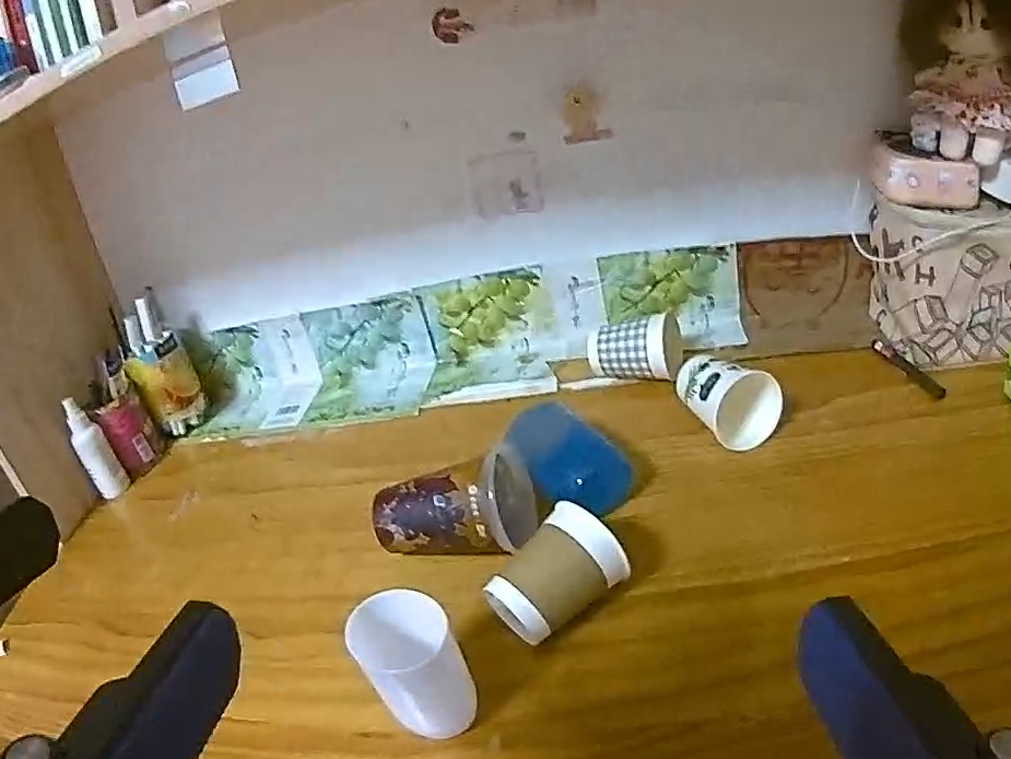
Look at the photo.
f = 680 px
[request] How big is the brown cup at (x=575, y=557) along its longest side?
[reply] Approx. 9.0 centimeters
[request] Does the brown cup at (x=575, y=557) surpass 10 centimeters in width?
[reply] No
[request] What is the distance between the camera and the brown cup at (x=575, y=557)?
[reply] Approx. 43.1 centimeters
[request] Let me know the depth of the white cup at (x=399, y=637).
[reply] Approx. 38.3 centimeters
